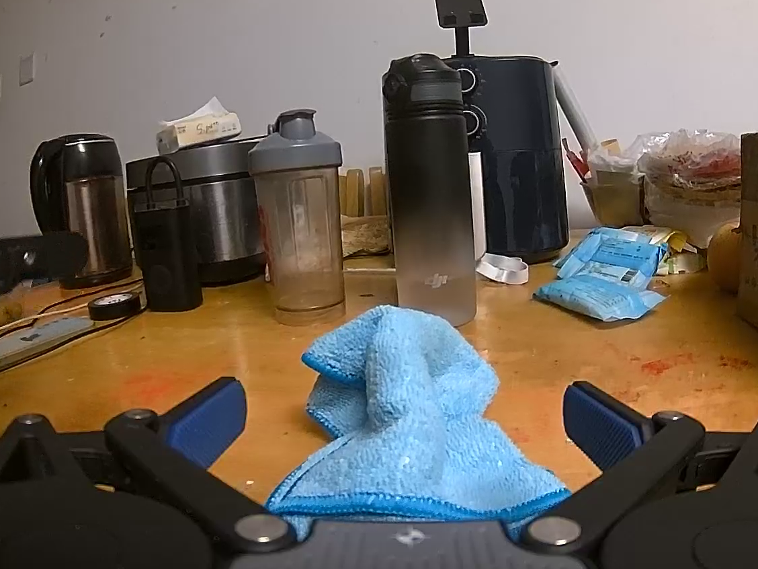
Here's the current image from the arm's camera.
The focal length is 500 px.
**After mirroring the image horizontally, which of the two has the larger x coordinate, the gradient bottle at (433, 187) or the shaker at (302, 220)?**
The shaker

**Moving the center of a region of interest from the gradient bottle at (433, 187) over to the shaker at (302, 220), is the horizontal move to the left or right?**
Left

